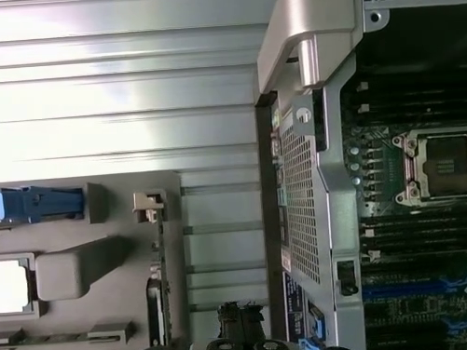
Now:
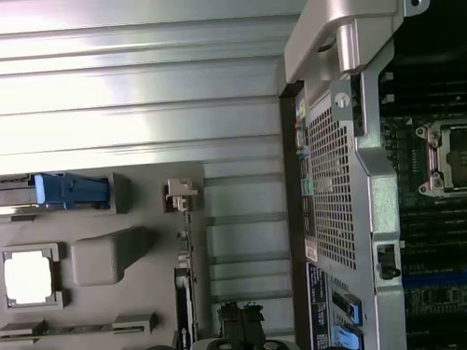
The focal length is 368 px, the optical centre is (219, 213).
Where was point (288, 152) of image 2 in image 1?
[263, 161]
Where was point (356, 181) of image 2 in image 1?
[318, 196]
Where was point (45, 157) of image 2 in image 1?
[22, 166]
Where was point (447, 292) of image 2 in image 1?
[425, 302]
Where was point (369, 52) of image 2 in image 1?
[328, 68]
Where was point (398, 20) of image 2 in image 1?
[357, 36]
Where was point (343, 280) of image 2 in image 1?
[310, 293]
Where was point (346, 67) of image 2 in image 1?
[307, 82]
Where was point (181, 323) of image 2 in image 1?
[152, 334]
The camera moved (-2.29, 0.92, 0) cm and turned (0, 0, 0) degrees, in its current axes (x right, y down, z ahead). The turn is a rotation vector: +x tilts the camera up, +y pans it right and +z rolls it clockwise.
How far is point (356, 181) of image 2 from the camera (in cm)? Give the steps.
Match in image 1: (318, 196)
Lens distortion: small
Corrected for the turn = (318, 196) rotated by (0, 0, 0) degrees = (318, 196)
Shift in x = 318 - 356 = -38 px
Pixels from centre = 318 - 219 = 99 px
Depth = (focal length × move right - pixels from centre × move ahead) / shift = (368 × (-2.29) - 99 × 0) / (-38) = (-842.72 - 0) / (-38) = -842.72 / (-38) = 22.2 cm
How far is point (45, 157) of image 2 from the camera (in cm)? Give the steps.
Match in image 1: (22, 166)
Lens distortion: small
Corrected for the turn = (22, 166) rotated by (0, 0, 0) degrees = (22, 166)
Shift in x = 22 - 45 = -23 px
Pixels from centre = 22 - 219 = -197 px
Depth = (focal length × move right - pixels from centre × move ahead) / shift = (368 × (-2.29) - (-197) × 0) / (-23) = (-842.72 - 0) / (-23) = -842.72 / (-23) = 36.6 cm
